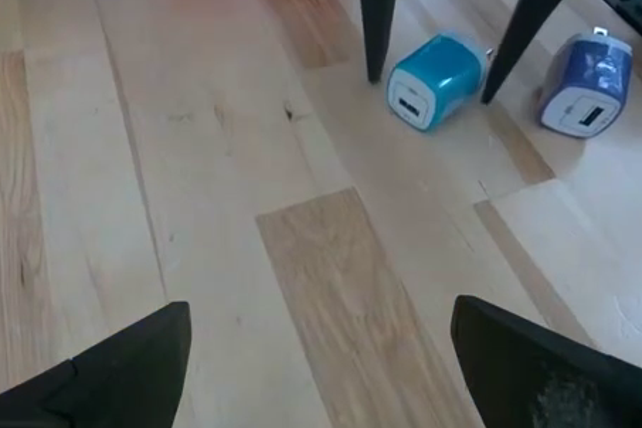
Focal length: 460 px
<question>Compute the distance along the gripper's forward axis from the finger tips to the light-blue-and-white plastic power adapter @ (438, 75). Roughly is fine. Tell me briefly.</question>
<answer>Around 111 millimetres to go.</answer>
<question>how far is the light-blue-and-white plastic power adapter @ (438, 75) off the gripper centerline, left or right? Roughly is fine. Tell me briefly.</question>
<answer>55 millimetres to the right or so.</answer>
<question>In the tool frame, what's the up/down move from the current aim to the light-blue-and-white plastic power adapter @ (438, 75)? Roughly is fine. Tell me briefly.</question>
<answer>53 millimetres up.</answer>
